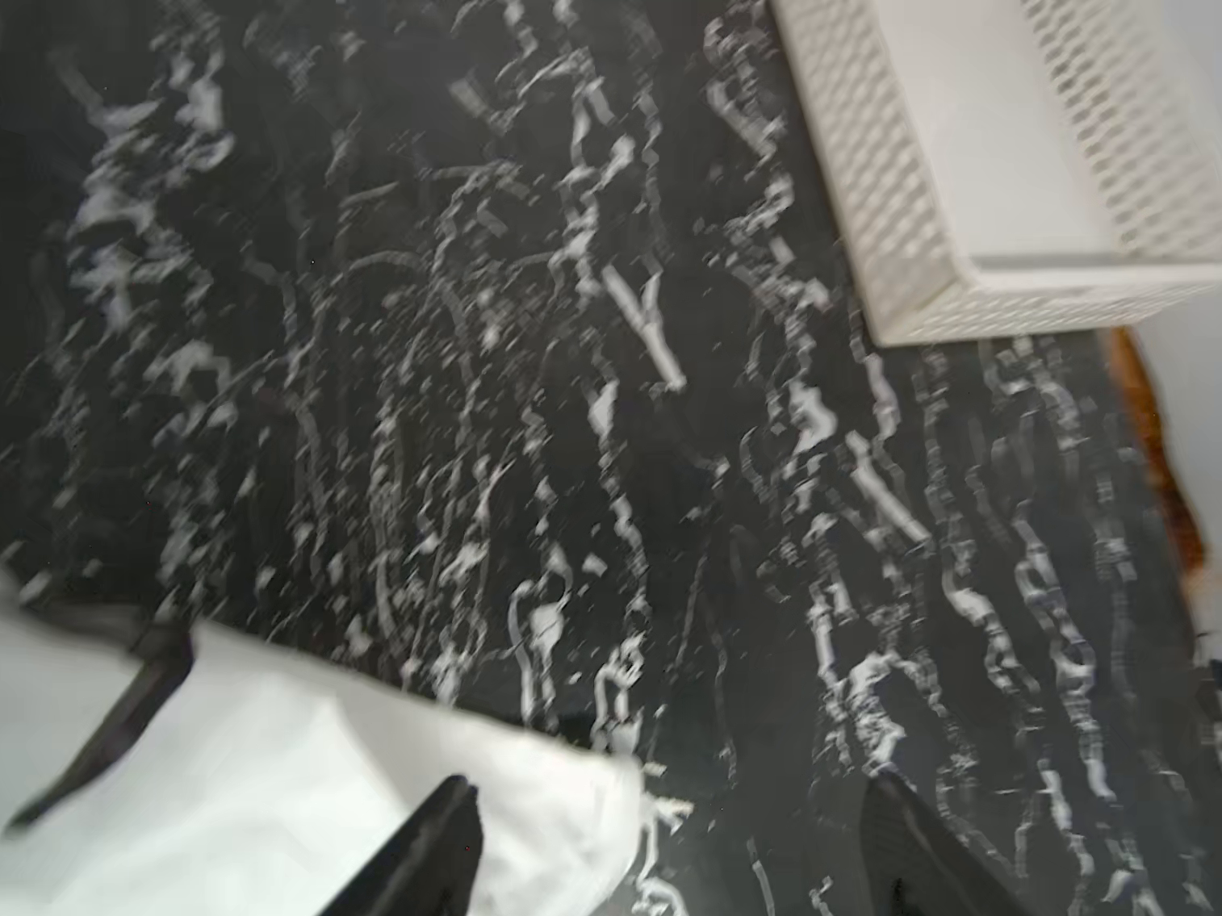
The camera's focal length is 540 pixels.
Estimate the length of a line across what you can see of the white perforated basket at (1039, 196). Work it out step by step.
Real span ≈ 26.8 cm
Edges: (825, 174), (1221, 136)
Apparent span = √((1221 − 825)² + (174 − 136)²) = 398 px
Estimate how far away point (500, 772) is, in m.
0.23
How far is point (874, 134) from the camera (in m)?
0.33
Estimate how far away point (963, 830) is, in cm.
28.8
